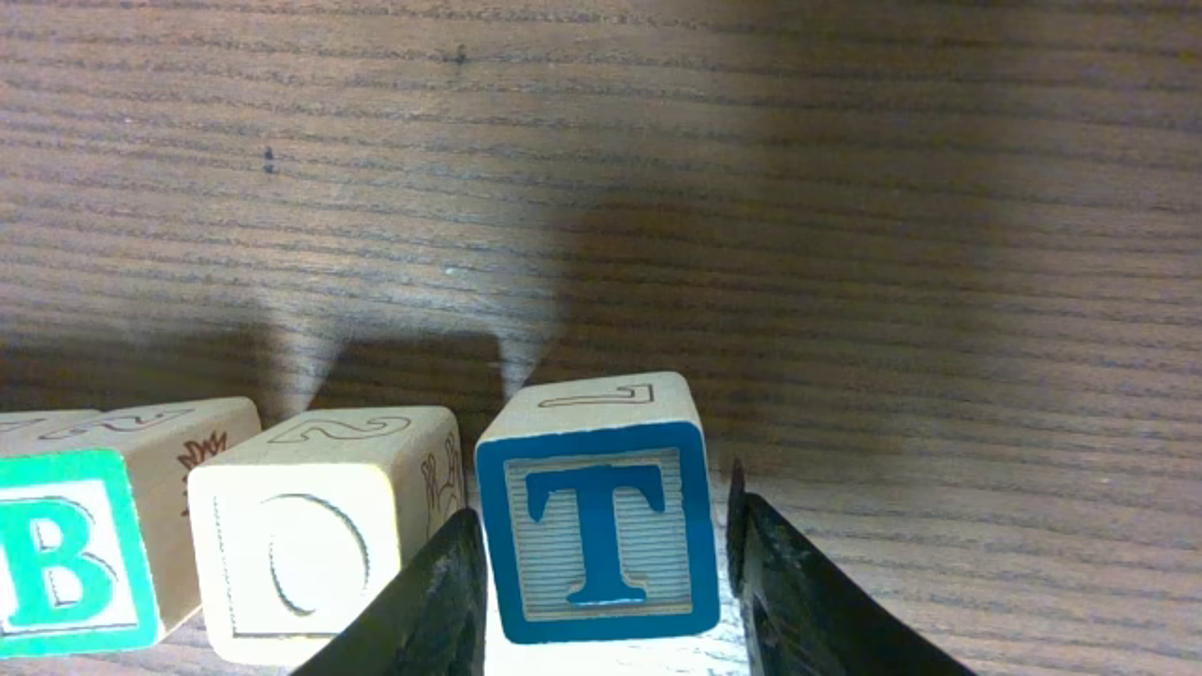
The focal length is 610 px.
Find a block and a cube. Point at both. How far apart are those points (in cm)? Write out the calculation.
Block: pixel (590, 449), depth ≈ 7.9 cm
Cube: pixel (98, 569), depth ≈ 8.6 cm
Offset in the image plane ≈ 7.3 cm
Depth offset = 8.6 - 7.9 = 0.7 cm
Distance = √(offset in the image plane² + depth offset²) = √(7.3² + 0.7²) = 7.3 cm
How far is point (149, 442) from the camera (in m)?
0.09
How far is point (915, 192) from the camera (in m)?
0.10
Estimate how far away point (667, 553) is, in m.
0.08
